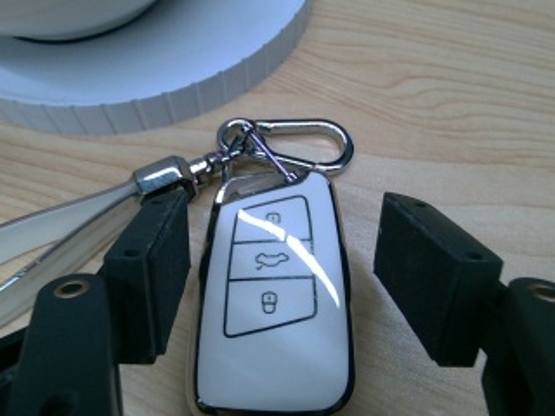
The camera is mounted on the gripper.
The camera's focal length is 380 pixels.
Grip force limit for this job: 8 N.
dist the silver carabiner clip at pixel (x=300, y=144) to the white car key fob at pixel (x=273, y=300)? Round it. Say it as you would aloud.

six centimetres

Camera-to-silver carabiner clip at pixel (x=300, y=144) range? Round it. Say it as you would aloud.

thirteen centimetres

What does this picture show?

A white key fob with a metal clip and strap lies on a wooden surface between two black gripper jaws, with a pale round object behind it.

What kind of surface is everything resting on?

a light wooden surface

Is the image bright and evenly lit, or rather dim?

rather dim

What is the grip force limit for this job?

8 N

Taking 4 centimetres as the threshold, is the white car key fob at pixel (x=273, y=300) beyond it from the camera? Reply YES or NO.

YES

So how far away from us is point (x=59, y=267) in this picture? Round it. Say it as you would aloud.

eleven centimetres

